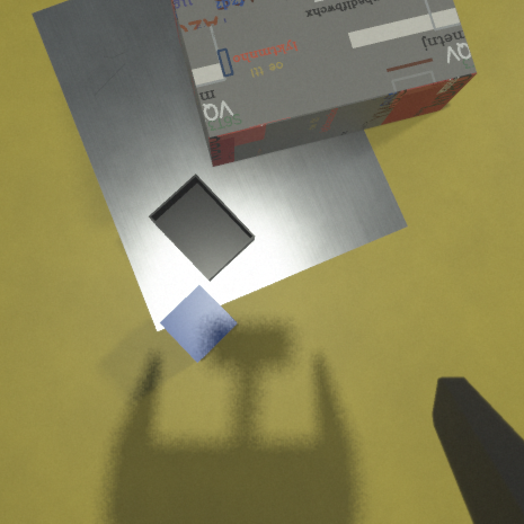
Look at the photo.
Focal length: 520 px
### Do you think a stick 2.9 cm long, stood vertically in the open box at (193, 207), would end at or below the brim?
No

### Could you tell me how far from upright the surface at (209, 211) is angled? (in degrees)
90 deg

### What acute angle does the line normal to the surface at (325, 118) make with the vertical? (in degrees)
90 deg

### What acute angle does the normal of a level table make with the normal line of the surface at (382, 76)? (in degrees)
0 deg

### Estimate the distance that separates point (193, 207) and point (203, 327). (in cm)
10.3 cm

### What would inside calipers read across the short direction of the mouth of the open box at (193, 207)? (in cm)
4.6 cm

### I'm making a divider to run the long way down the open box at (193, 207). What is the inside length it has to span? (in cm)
6.4 cm

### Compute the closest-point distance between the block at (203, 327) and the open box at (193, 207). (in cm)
0.7 cm

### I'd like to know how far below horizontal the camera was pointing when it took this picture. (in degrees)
83 deg

